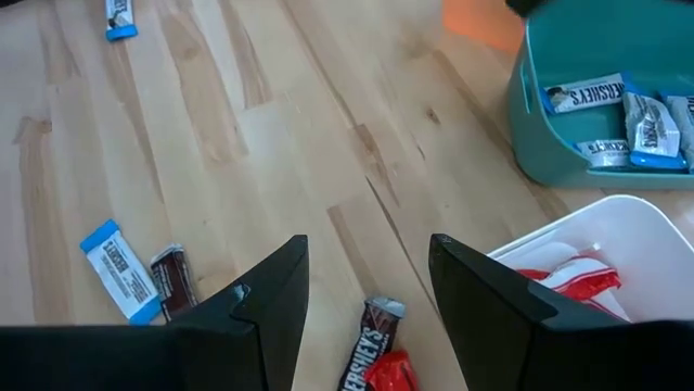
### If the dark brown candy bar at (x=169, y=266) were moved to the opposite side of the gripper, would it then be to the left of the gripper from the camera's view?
No.

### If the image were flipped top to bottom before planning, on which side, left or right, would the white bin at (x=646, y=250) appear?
Right.

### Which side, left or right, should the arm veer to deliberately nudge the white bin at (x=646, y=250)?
Right.

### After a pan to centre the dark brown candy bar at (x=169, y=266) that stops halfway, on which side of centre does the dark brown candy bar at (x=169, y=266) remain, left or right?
Left.

